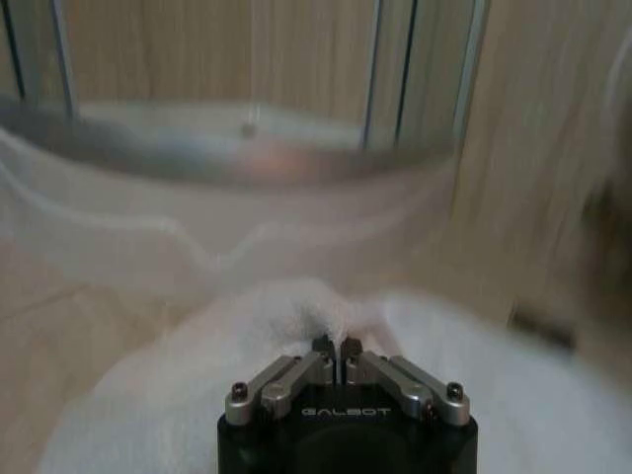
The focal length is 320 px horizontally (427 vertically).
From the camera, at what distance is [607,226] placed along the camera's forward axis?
2.424 ft

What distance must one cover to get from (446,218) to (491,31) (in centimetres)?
37.1

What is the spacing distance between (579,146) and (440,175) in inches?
12.02

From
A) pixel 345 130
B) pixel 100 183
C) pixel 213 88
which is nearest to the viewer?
pixel 100 183

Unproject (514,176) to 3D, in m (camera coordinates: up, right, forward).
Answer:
(0.124, 0.509, 0.834)

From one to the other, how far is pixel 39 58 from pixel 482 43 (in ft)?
3.098

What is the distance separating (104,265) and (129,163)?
0.447 ft

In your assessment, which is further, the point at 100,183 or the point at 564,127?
the point at 564,127

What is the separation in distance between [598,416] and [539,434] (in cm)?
9.3

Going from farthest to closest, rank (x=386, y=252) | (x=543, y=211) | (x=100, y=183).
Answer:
1. (x=543, y=211)
2. (x=386, y=252)
3. (x=100, y=183)

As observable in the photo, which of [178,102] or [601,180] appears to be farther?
[178,102]

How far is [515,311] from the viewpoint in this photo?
605mm

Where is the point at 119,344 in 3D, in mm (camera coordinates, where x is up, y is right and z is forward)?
(-109, -277, 448)

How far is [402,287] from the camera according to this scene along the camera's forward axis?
630 mm

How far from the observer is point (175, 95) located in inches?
44.98

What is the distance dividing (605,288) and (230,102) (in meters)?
1.262

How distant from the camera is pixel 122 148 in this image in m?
0.486

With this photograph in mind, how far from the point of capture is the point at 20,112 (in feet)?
1.733

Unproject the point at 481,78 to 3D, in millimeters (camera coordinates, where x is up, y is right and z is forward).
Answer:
(316, 423, 837)

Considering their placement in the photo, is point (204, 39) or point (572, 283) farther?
point (204, 39)

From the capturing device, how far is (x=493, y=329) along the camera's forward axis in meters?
0.551

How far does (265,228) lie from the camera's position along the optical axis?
1.728 feet

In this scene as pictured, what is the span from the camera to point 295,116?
118.7cm
